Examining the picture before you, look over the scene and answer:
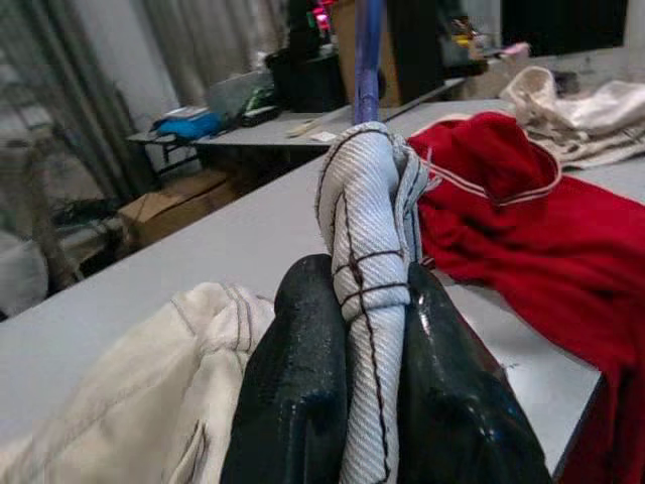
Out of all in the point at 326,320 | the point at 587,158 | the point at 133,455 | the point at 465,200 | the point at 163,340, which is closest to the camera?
the point at 326,320

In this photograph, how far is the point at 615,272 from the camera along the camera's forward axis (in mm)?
366

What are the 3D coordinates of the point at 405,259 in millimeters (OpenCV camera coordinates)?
(14, 3, 73)

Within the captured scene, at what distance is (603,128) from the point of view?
64.3 cm

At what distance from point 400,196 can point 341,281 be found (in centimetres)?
2.2

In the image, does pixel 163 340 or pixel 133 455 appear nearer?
pixel 133 455

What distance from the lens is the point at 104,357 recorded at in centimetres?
31.6

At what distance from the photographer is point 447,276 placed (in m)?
0.463

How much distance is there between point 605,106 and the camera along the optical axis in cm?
64.2

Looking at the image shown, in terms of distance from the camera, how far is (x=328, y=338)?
6.2 centimetres

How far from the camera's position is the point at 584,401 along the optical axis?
0.298 metres

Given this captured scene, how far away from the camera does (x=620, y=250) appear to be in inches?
14.75

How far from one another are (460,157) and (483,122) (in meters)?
0.042

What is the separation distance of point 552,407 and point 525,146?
0.814 feet

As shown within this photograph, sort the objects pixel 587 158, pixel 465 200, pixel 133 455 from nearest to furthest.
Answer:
1. pixel 133 455
2. pixel 465 200
3. pixel 587 158

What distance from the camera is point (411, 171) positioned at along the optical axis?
0.083m

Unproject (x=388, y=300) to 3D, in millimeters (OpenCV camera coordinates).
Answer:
(10, 10, 67)

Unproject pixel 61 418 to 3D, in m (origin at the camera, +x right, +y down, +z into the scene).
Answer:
(-0.170, 0.114, 0.261)

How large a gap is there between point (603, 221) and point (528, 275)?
0.094 metres

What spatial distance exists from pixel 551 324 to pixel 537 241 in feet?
0.305

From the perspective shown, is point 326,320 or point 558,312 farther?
point 558,312

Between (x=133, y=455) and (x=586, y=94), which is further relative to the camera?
(x=586, y=94)

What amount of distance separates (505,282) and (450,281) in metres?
0.065
